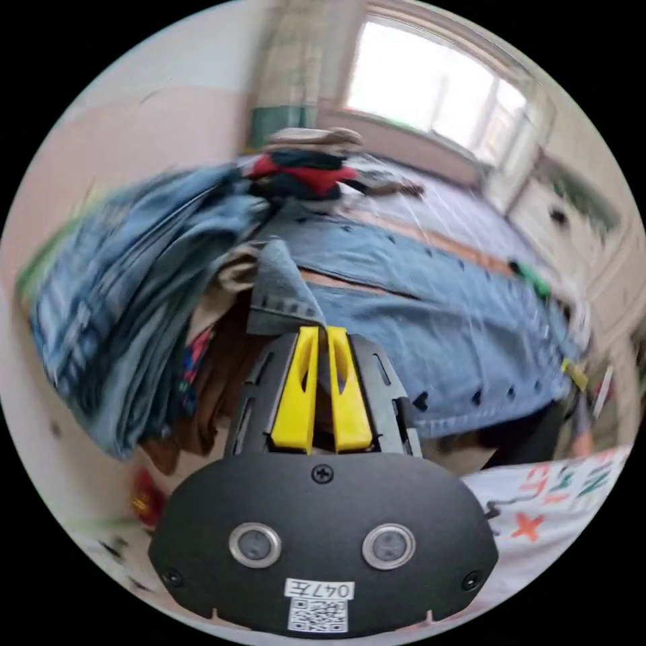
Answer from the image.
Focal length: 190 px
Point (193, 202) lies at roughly 25 cm from the camera.
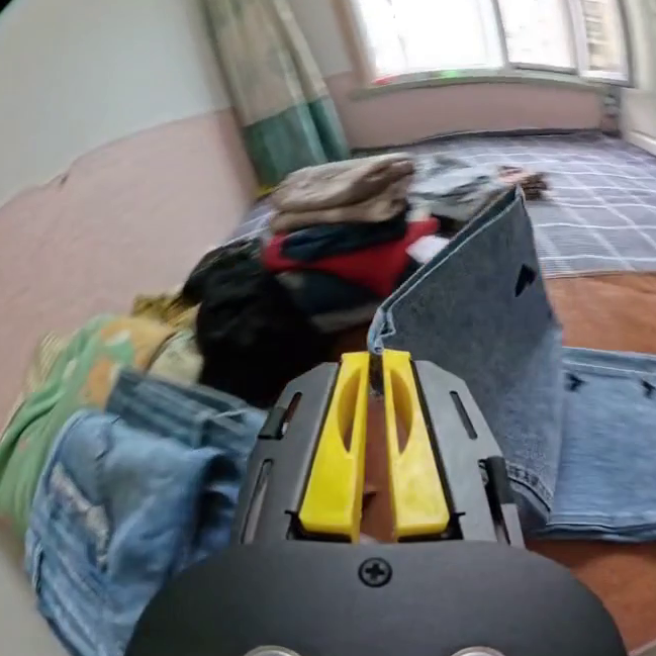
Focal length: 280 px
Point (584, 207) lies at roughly 117 cm from the camera.
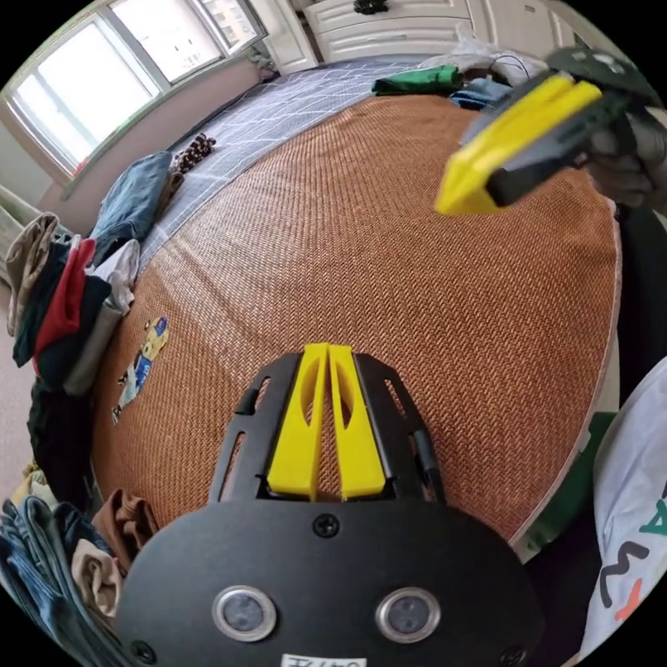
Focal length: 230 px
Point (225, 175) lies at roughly 86 cm from the camera.
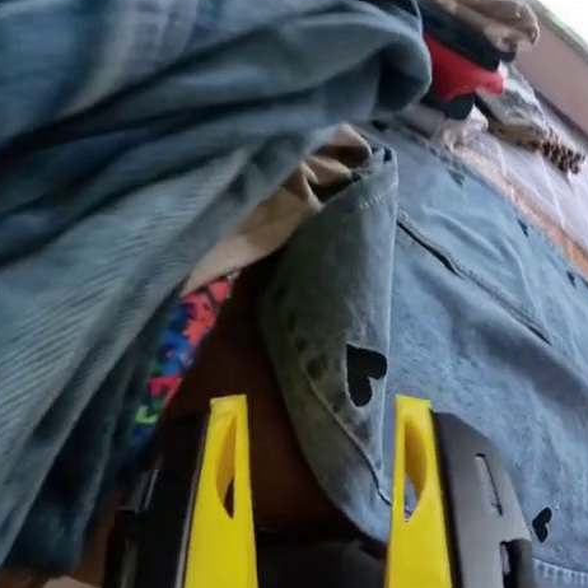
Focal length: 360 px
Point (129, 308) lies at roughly 18 cm from the camera.
